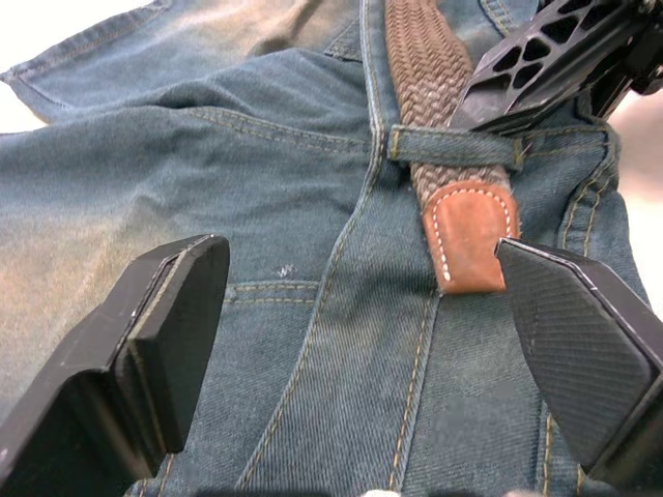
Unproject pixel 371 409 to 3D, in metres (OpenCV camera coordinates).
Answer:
(0.013, 0.053, 0.133)

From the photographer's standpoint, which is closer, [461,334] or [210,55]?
[461,334]

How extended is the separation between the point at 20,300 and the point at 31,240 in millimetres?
30

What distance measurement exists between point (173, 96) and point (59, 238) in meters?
0.094

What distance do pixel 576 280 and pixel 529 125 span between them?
0.110 metres

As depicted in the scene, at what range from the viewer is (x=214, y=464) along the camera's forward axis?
131 millimetres

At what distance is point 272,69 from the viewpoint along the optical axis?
23.2cm

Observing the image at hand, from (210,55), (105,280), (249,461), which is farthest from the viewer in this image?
(210,55)

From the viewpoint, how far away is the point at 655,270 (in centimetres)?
15.6

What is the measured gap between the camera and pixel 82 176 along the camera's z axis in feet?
0.694

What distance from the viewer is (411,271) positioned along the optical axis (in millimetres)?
156

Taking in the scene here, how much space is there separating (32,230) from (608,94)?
0.881ft

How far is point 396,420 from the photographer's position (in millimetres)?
130

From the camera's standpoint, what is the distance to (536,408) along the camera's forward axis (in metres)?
0.121

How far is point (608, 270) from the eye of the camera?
73 mm

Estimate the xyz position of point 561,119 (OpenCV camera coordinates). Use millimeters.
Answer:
(101, -55, 175)

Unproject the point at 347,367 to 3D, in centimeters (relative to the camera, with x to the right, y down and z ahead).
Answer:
(0.6, 4.2, 14.2)

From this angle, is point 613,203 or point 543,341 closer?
point 543,341

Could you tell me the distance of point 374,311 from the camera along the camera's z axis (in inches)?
6.03

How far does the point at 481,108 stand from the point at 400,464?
0.132 meters

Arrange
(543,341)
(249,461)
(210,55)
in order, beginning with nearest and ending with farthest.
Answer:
(543,341), (249,461), (210,55)

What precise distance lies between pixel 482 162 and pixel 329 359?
96 millimetres
